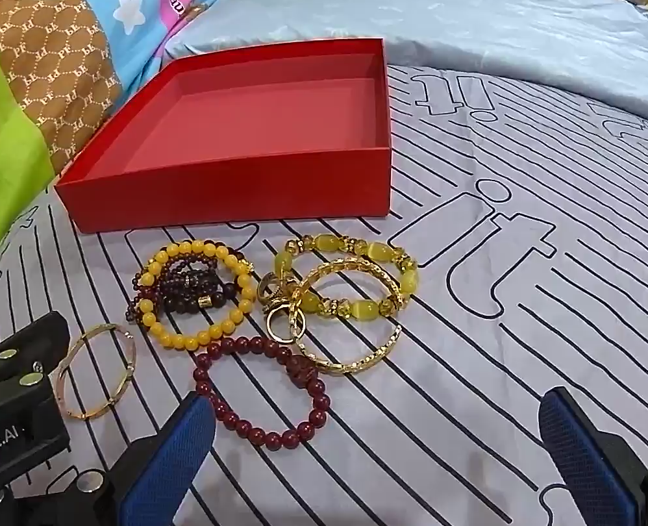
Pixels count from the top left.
The z-distance from the camera to pixel (x=326, y=291) is 0.221 m.
Pixel (x=463, y=262) is at a depth of 0.224 m.
Relative to the camera, pixel (x=60, y=379) is deeper than pixel (x=360, y=450) by 0.038 m.
The z-distance from the camera to pixel (x=516, y=399) is 0.165 m.
Along the camera's viewing axis, pixel (x=445, y=80) is 0.399 m out.
Measured from the camera, pixel (x=260, y=36) is 0.470 m away.
